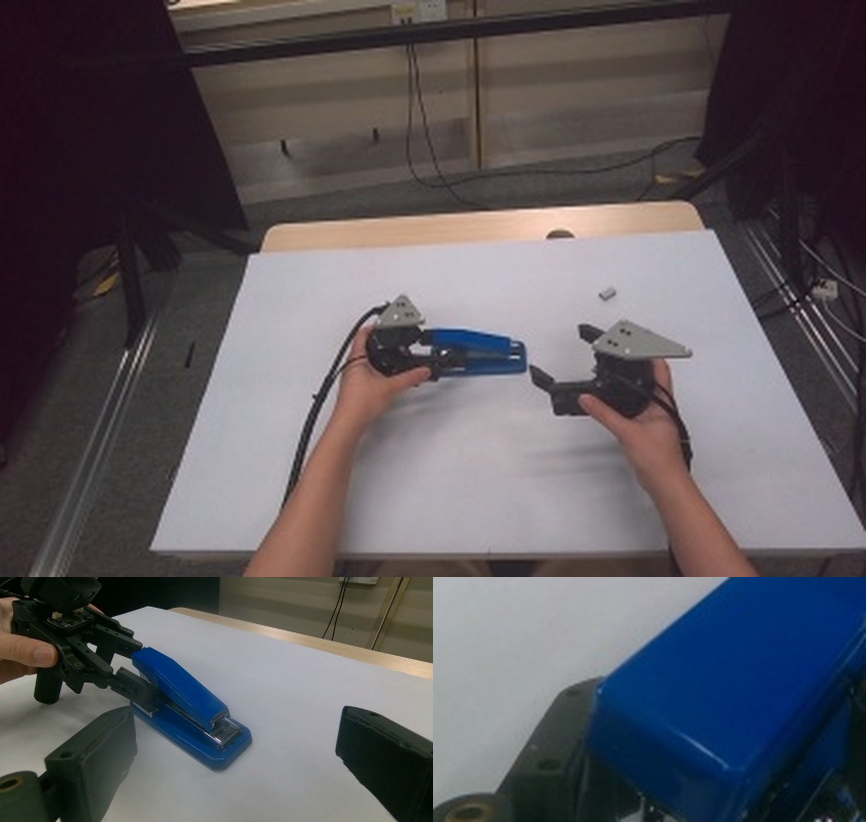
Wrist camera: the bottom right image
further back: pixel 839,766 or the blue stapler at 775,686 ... pixel 839,766
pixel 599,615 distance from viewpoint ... 16.2cm
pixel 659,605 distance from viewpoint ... 16.6cm
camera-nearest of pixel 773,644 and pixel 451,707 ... pixel 773,644
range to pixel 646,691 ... 6.1cm
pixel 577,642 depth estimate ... 15.5cm
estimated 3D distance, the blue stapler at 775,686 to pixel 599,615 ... 10.5cm
